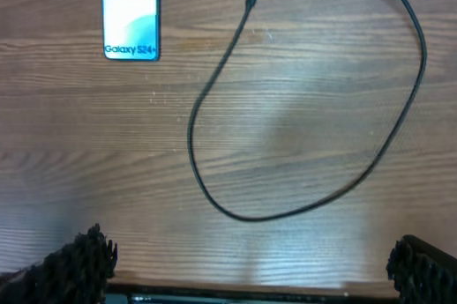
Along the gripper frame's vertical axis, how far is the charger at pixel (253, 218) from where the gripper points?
183 millimetres down

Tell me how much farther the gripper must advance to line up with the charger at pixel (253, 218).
242 millimetres

